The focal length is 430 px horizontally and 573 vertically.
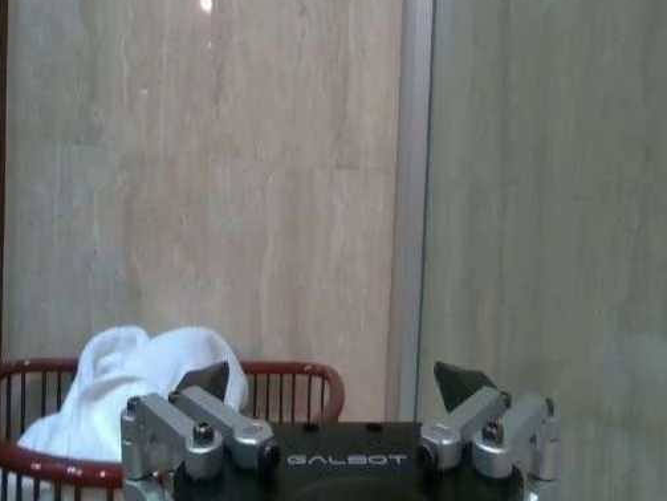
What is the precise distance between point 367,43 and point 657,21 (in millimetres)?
379

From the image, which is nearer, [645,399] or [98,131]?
[645,399]

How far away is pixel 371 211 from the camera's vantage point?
2.067 feet

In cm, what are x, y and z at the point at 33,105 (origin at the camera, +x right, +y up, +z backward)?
(-37.3, 13.5, -50.6)

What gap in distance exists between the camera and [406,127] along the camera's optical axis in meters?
0.613

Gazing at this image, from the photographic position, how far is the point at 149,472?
152mm

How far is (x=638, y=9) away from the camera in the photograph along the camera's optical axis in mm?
307

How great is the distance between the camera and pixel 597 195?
1.109ft

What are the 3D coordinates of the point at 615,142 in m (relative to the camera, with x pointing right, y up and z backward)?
(0.208, 0.060, -0.323)

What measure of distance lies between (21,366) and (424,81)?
589 millimetres

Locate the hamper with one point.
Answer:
[15,430]

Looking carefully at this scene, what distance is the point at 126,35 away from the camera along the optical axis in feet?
1.737

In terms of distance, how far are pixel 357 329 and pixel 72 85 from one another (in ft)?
1.485

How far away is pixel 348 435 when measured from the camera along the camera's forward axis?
0.145 m

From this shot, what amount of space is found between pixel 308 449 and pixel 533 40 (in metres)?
0.391

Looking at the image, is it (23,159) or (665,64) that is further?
(23,159)

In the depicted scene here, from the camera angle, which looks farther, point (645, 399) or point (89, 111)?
point (89, 111)

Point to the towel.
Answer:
(127, 391)

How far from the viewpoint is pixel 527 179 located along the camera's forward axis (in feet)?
1.368
